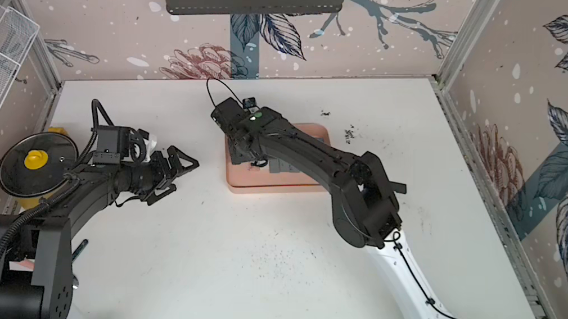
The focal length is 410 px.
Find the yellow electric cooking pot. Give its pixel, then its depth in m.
(33, 166), 0.884 m
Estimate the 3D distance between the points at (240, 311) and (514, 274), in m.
0.59
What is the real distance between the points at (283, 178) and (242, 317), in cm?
33.9
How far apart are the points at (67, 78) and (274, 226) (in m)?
0.77
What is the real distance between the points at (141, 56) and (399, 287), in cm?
89.8
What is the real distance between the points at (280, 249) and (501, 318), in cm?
46.3
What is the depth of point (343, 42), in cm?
118.6
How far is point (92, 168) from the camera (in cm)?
69.4
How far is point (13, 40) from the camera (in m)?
1.09
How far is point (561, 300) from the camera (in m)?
0.84
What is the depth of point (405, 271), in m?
0.64
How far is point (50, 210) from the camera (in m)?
0.52
